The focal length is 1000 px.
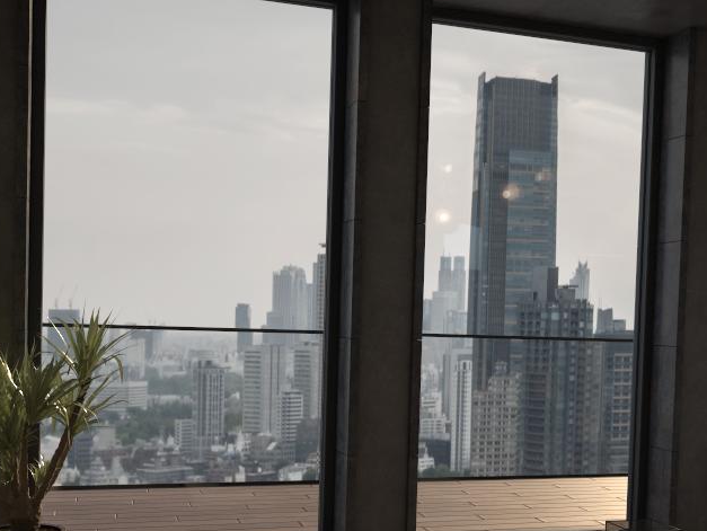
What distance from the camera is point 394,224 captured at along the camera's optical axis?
5168 millimetres

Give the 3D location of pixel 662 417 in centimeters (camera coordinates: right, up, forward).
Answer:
(179, -88, 562)

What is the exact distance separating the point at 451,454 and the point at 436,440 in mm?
122

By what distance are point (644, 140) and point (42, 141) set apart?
3.32m

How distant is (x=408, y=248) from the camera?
518 centimetres

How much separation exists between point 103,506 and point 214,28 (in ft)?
8.11

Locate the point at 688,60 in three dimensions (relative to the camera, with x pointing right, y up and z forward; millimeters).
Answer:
(1888, 1156, 5615)

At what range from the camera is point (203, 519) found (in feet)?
16.8

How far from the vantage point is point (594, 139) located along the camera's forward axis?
5.78 meters

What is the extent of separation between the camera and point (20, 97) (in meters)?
4.71

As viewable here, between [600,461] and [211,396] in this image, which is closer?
[211,396]

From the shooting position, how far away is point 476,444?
551 centimetres

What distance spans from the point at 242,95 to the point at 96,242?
106 cm

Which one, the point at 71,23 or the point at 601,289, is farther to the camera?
the point at 601,289

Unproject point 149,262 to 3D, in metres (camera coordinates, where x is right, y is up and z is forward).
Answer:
(-1.02, 0.01, 5.11)

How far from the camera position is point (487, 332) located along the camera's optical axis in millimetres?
5562

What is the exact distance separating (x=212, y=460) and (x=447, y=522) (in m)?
1.36

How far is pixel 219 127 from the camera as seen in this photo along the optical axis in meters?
5.24

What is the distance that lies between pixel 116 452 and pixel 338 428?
44.2 inches

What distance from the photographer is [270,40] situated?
532 cm

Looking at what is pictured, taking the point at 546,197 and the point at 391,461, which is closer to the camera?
the point at 391,461
